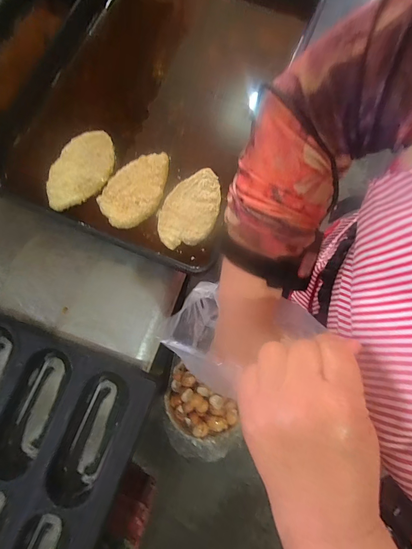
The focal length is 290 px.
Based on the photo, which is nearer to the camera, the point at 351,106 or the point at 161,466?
the point at 351,106

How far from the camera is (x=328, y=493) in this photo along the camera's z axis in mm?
157

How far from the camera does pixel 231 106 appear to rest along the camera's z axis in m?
0.801

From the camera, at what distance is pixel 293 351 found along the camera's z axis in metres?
0.189

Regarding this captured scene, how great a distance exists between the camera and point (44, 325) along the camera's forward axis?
0.493 meters

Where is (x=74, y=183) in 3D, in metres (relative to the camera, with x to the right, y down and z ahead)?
(-0.212, -0.147, 0.474)

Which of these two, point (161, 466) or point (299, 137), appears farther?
point (161, 466)

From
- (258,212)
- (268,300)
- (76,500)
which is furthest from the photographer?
(76,500)

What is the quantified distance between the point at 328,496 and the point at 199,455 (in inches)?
34.28

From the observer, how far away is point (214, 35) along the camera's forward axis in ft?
2.244

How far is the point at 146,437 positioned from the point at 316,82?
49.30 inches

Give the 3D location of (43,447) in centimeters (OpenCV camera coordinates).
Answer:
(-24.8, 26.6, 45.1)

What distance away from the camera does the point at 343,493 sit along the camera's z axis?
15.5 centimetres

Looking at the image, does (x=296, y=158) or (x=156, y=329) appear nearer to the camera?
(x=296, y=158)

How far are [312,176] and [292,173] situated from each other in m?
0.016

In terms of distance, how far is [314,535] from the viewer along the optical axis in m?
0.162

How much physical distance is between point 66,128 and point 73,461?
1.807 ft

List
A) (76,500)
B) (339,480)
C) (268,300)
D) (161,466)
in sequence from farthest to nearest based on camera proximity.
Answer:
(161,466), (76,500), (268,300), (339,480)

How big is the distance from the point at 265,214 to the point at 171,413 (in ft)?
2.794

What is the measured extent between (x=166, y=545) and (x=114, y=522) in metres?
0.473

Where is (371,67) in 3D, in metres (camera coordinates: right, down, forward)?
(0.101, -0.127, 0.180)

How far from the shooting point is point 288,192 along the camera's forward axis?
0.779ft

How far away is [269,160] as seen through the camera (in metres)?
0.238
